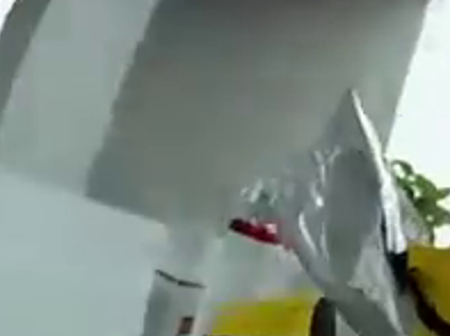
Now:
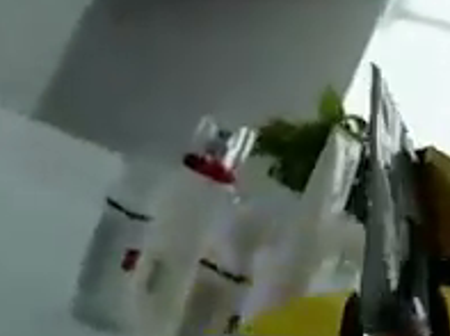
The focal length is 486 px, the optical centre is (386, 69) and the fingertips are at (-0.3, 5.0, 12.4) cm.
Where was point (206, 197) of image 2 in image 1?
[256, 259]
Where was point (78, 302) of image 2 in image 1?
out of view
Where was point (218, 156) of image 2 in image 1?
[262, 219]
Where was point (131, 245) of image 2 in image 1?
[185, 313]
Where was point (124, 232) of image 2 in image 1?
[177, 300]
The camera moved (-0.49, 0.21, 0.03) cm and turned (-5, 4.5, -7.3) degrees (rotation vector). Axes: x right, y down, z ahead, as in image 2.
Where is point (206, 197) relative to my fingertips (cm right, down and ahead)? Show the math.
Same point in image 1: (256, 259)
Lens distortion: too large to triangulate
Estimated depth ≈ 33.8 cm
Right of the camera ≈ -13.5 cm
Down from the camera ≈ 9.6 cm
Offset = (right, down, depth) − fingertips = (-13.5, 9.6, 33.8) − (-0.3, 5.0, 12.4) = (-13.2, 4.6, 21.4) cm
Between the fingers? no
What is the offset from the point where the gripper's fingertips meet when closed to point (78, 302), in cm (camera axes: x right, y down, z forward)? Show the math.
Same point in image 1: out of view, so can't triangulate
Estimated depth ≈ 23.5 cm
Right of the camera ≈ -19.5 cm
Down from the camera ≈ 14.8 cm
Offset = (right, down, depth) − fingertips = (-19.5, 14.8, 23.5) − (-0.3, 5.0, 12.4) = (-19.2, 9.8, 11.1) cm
Between the fingers? no
